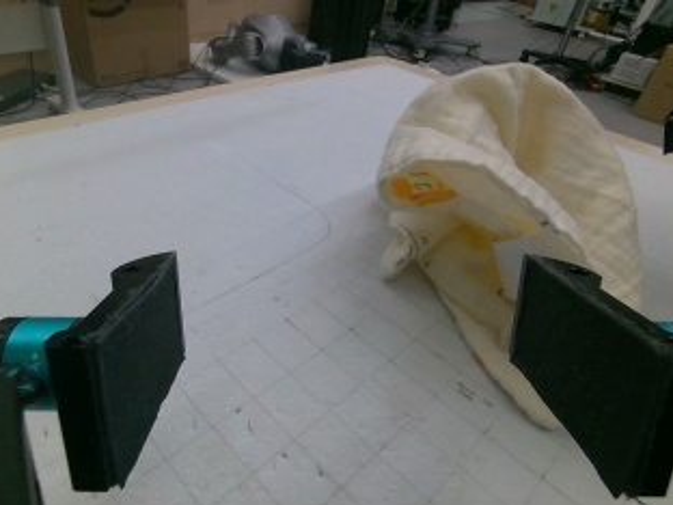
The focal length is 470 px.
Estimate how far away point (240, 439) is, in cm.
17.4
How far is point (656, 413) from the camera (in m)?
0.064
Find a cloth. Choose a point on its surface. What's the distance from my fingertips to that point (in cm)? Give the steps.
Where the fingertips would meet: at (342, 290), depth ~ 11.4 cm
Cloth: at (503, 171), depth ~ 18.3 cm
Ahead = object depth - fingertip depth = 18.3 - 11.4 = 6.9 cm
Right of the fingertips ~ 6.9 cm
Down from the fingertips ~ -4.2 cm
Total distance = sqrt(ahead**2 + right**2 + down**2) = sqrt(6.9**2 + 6.9**2 + (-4.2)**2) = 10.6 cm
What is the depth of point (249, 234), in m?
0.277
